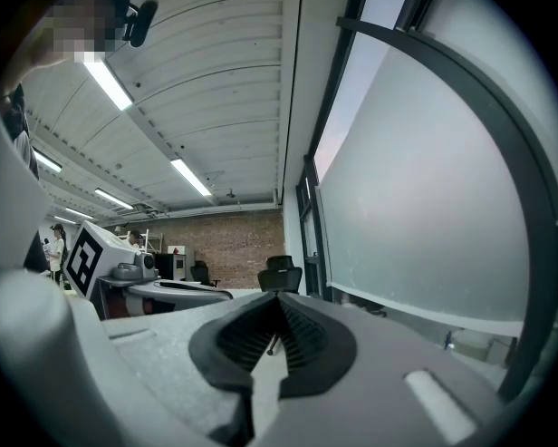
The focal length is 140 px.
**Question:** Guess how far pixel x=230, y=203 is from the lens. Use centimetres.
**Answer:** 388 cm

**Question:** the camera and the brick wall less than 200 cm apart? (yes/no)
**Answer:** No

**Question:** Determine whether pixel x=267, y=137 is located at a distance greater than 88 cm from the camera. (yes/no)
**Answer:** Yes

